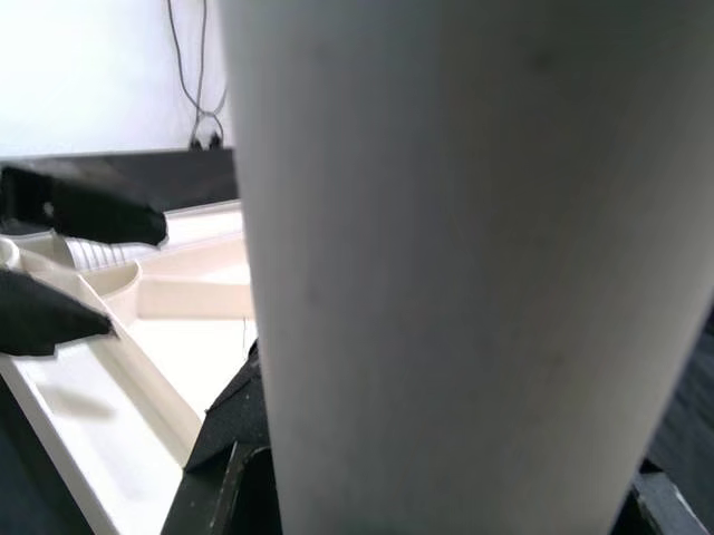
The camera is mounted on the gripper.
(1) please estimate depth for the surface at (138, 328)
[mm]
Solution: Approx. 292 mm.
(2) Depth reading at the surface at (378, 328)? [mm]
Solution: Approx. 49 mm.
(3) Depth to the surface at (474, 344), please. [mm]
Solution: Approx. 48 mm.
